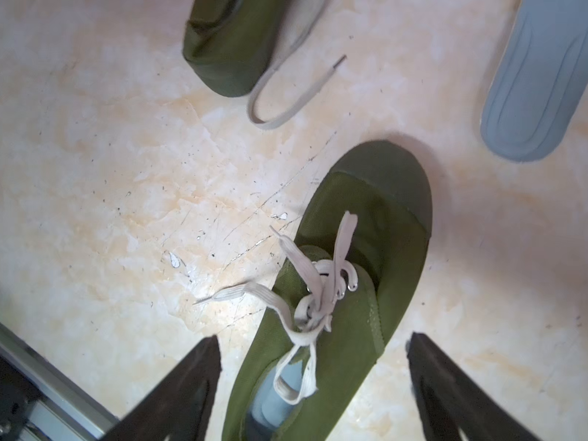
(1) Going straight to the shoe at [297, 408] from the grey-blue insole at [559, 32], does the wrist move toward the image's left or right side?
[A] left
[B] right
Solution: [A]
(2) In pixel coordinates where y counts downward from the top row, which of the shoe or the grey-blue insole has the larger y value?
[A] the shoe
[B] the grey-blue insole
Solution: [A]
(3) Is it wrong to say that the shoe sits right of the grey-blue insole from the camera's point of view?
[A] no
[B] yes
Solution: [B]
